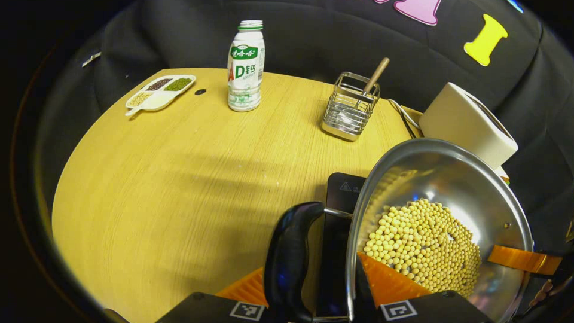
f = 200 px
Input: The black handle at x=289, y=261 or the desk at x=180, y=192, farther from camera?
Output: desk
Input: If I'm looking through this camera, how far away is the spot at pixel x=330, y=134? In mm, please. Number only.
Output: 346
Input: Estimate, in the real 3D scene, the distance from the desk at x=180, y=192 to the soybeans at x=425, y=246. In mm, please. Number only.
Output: 319
